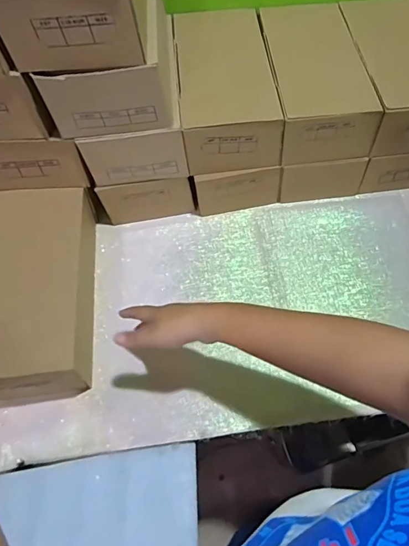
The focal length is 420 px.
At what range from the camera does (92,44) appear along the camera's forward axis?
0.436m

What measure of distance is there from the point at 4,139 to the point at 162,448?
1.452ft

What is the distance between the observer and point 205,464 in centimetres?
122.6

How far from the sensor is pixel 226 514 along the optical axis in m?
1.214

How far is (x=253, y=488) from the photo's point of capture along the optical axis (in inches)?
47.93

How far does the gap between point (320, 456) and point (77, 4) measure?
1150 millimetres

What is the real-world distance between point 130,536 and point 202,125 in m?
0.508

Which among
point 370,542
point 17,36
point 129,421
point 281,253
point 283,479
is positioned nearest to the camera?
point 370,542

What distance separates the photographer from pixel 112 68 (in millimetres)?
462

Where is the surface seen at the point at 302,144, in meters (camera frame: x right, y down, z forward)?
(0.147, -0.193, 0.591)

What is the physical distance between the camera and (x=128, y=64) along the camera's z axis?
458 mm

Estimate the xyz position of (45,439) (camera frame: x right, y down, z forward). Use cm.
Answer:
(-19.9, 20.9, 58.8)

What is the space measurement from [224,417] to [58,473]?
0.696 feet

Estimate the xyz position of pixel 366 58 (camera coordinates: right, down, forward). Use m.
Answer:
(0.249, -0.331, 0.586)

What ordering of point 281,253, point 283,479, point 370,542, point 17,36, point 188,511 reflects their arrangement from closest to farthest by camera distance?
point 370,542
point 17,36
point 188,511
point 281,253
point 283,479

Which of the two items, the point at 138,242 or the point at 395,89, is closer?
the point at 395,89

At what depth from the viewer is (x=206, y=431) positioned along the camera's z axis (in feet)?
1.855

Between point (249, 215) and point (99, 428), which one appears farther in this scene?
point (249, 215)

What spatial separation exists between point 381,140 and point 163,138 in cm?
32.4

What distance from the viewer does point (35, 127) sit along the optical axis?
0.537 meters

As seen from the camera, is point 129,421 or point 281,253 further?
point 281,253

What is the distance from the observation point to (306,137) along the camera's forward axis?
0.577m

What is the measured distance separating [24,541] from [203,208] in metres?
0.488
